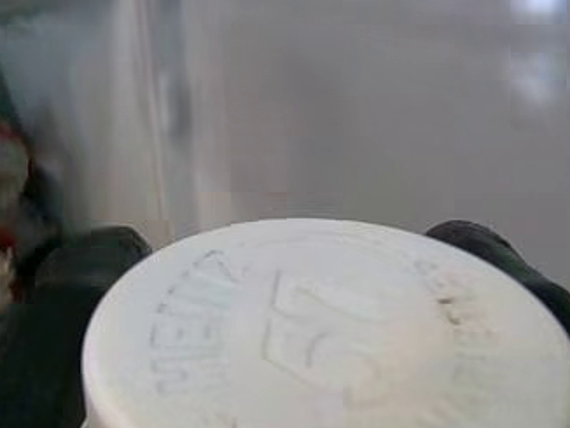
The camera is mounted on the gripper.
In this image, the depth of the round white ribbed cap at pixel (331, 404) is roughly two inches.
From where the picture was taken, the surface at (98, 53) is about twenty inches away.
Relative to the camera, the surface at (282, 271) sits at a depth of three inches.
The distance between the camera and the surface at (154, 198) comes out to twenty-one inches.
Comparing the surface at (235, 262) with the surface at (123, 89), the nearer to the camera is the surface at (235, 262).
